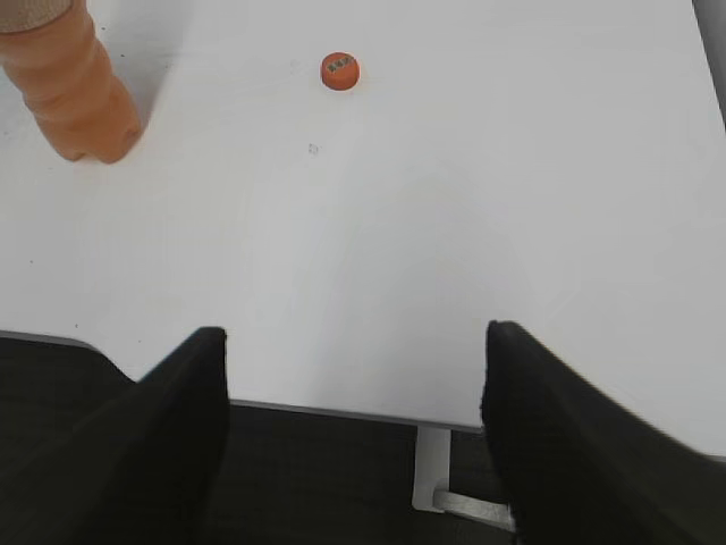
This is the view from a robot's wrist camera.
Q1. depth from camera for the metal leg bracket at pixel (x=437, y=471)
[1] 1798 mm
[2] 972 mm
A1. 2

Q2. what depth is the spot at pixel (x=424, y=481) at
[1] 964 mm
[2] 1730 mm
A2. 1

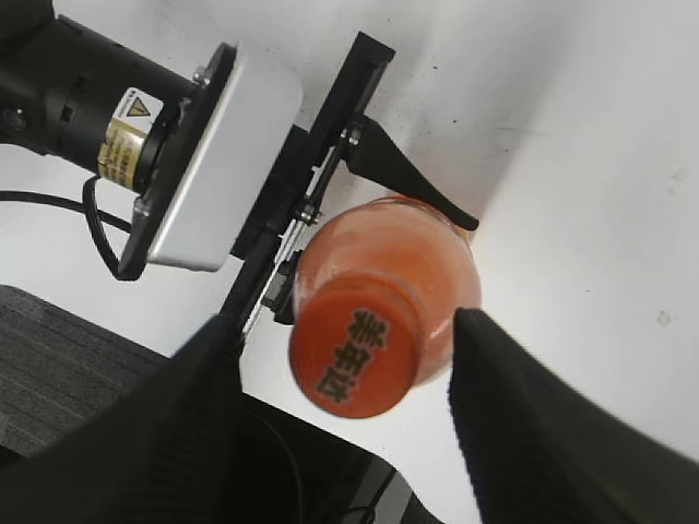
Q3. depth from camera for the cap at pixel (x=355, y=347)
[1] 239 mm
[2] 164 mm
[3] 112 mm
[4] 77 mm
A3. 3

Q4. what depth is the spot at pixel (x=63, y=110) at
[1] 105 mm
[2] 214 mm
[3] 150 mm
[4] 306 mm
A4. 2

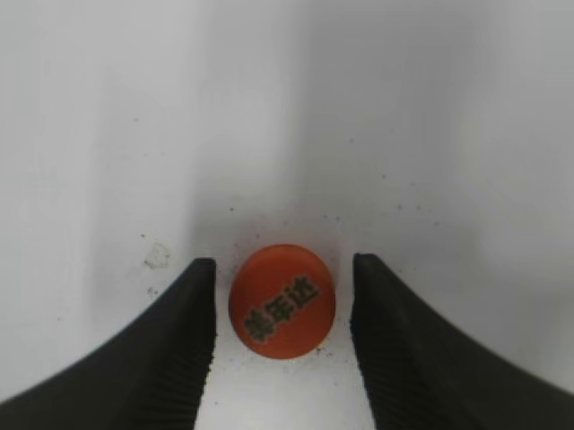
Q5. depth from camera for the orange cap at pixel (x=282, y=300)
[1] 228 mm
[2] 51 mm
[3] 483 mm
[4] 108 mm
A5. 4

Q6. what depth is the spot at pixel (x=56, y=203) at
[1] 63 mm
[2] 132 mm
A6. 2

